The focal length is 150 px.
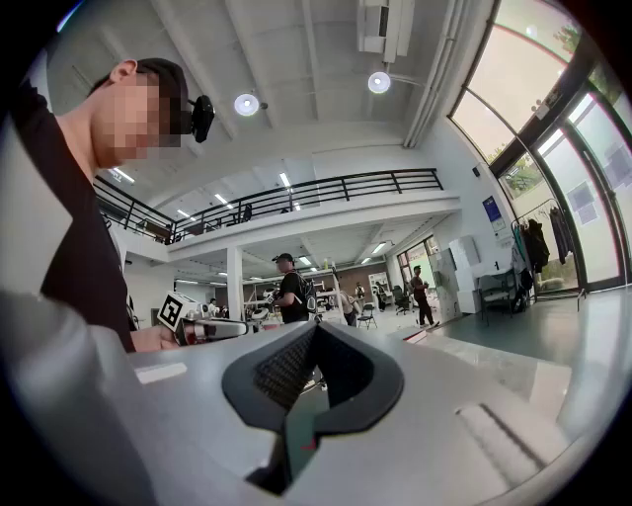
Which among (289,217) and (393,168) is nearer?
(289,217)

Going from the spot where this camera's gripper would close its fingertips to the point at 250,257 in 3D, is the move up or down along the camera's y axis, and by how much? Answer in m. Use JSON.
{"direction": "down", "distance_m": 0.271}

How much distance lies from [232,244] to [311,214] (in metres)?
1.857

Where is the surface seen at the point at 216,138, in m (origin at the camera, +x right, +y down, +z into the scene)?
(-3.451, -3.665, 3.770)

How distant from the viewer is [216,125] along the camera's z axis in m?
3.339

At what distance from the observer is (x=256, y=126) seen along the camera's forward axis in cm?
383.3

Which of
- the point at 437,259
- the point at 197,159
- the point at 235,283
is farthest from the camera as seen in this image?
the point at 197,159

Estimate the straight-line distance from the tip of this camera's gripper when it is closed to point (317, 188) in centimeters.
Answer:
356.3

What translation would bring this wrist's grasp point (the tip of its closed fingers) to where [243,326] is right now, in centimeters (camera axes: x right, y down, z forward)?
(-15.0, 11.3, 16.1)

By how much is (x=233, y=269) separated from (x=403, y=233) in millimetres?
5119

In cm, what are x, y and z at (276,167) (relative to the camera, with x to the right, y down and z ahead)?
(-171.7, -320.7, 545.0)

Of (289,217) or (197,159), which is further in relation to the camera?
(197,159)

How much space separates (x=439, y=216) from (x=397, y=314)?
3.744 metres

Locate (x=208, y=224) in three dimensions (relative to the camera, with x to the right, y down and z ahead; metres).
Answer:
(-3.333, -0.671, 3.883)

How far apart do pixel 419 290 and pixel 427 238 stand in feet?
7.442

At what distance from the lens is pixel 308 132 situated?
151.74 inches

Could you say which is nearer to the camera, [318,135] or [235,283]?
[235,283]

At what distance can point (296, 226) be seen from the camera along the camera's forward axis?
2.930 metres

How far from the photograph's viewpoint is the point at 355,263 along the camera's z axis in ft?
19.782

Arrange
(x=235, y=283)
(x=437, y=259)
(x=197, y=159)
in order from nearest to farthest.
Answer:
(x=235, y=283), (x=437, y=259), (x=197, y=159)

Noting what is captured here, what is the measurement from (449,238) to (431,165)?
212.1cm

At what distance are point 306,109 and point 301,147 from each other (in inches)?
53.59

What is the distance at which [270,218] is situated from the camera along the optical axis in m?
2.961

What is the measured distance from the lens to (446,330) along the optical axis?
212.6 cm

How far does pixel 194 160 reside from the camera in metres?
4.129

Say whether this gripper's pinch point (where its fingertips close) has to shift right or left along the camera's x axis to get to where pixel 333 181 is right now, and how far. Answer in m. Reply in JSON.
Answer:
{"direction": "right", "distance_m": 0.366}

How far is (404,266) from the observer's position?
5564 millimetres
